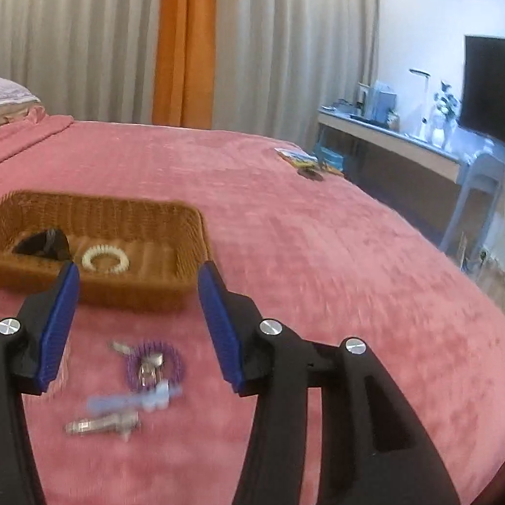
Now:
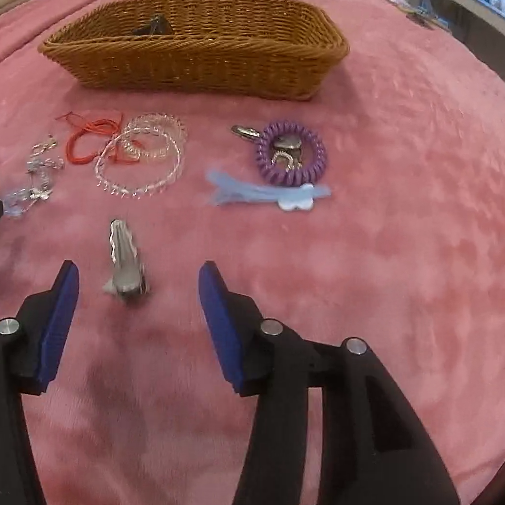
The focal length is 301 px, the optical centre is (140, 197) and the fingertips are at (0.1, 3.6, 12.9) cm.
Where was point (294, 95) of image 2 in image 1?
[163, 309]
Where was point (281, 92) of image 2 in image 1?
[153, 308]
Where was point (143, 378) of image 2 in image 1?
out of view
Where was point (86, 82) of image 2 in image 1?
out of view
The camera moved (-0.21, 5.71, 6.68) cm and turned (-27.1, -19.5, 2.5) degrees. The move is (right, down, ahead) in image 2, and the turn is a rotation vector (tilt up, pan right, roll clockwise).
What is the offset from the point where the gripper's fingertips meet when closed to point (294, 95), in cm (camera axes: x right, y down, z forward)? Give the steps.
Match in image 1: (163, 309)
Lens distortion: too large to triangulate
Estimated depth ≈ 22.2 cm
Right of the camera ≈ 13.1 cm
Down from the camera ≈ -8.7 cm
Offset = (right, down, depth) - fingertips = (13.1, -8.7, 22.2) - (0.1, 3.6, 12.9) = (13.0, -12.3, 9.3) cm
Would the fingertips close on that exact spot? no
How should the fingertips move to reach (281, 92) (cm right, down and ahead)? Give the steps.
Match in image 1: (153, 308)
Lens distortion: too large to triangulate
Estimated depth ≈ 22.4 cm
Right of the camera ≈ 12.0 cm
Down from the camera ≈ -8.9 cm
Offset = (right, down, depth) - fingertips = (12.0, -8.9, 22.4) - (0.1, 3.6, 12.9) = (11.9, -12.5, 9.5) cm
Would the fingertips close on that exact spot? no
